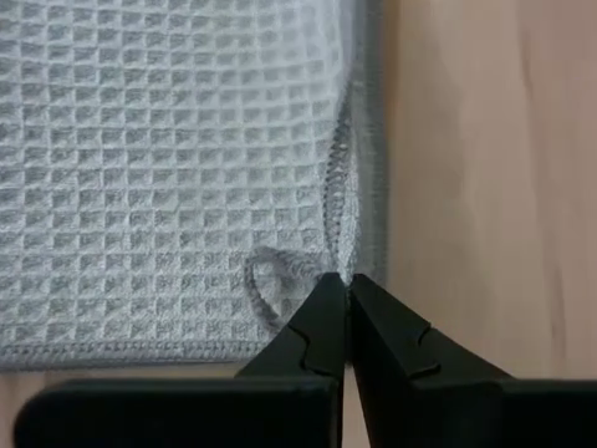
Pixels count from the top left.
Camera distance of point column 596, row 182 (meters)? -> 0.164 m.
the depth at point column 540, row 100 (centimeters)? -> 16.4 cm.
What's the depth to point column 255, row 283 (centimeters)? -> 12.9 cm.
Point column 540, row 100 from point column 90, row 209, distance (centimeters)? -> 17.5 cm.
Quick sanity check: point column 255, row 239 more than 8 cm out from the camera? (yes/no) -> Yes.
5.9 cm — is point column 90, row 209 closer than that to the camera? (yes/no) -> No.
